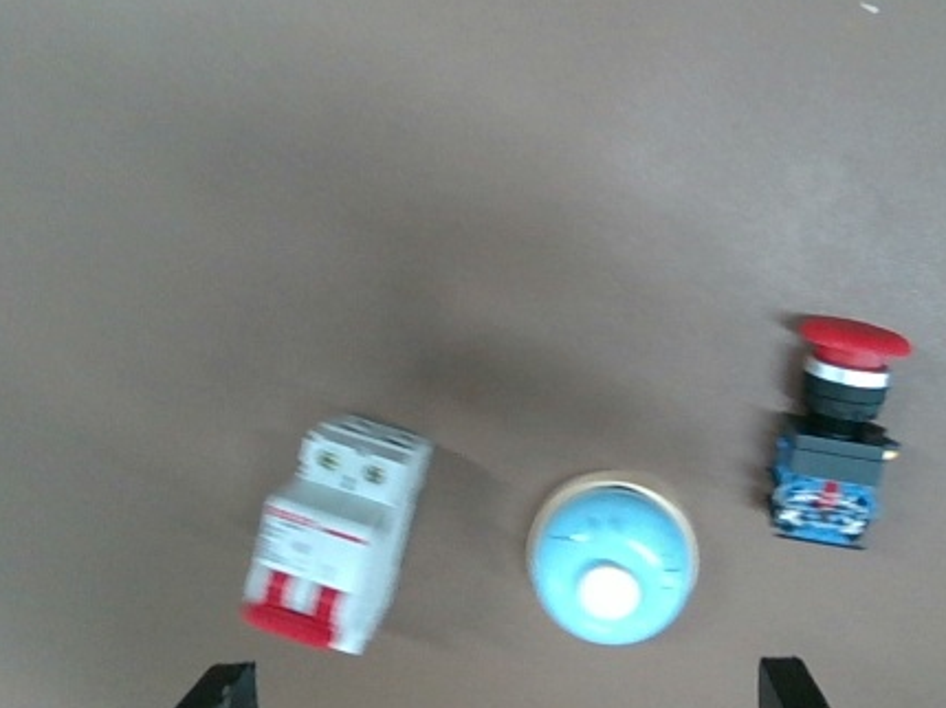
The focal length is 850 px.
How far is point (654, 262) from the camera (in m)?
0.319
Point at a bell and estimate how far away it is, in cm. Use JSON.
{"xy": [610, 559], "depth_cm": 29.9}
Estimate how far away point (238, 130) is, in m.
0.325
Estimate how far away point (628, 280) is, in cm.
32.2
